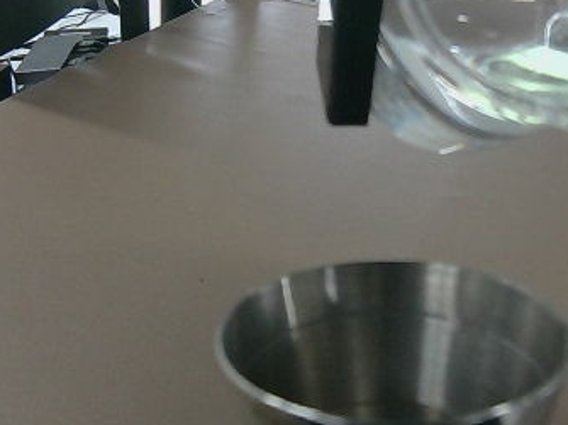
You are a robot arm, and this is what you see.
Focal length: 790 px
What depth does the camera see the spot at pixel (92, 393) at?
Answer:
About 50.0 cm.
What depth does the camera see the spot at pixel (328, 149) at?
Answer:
About 81.7 cm.
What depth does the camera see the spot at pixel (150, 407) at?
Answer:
About 49.4 cm.
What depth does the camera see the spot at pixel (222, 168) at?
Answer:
About 76.5 cm.
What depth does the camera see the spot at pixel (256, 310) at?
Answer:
About 15.7 cm.
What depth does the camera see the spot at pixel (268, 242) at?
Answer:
About 65.8 cm.
